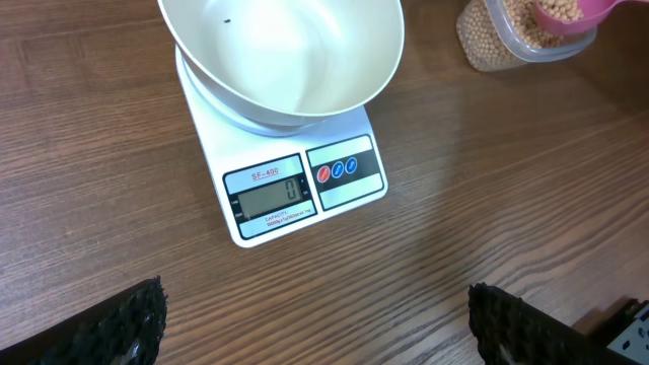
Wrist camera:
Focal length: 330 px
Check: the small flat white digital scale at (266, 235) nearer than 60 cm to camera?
yes
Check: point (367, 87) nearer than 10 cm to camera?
no
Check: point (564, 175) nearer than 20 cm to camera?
no
